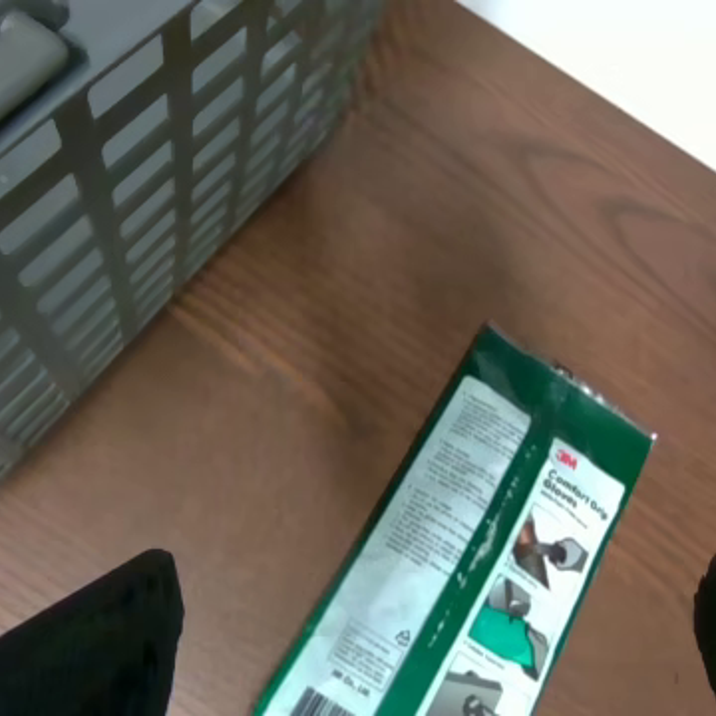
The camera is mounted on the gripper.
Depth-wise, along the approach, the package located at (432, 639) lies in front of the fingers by 178 mm.
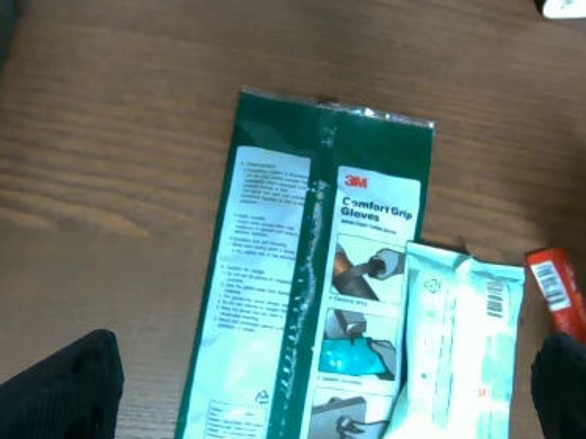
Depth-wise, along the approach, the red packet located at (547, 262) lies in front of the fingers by 225 mm.
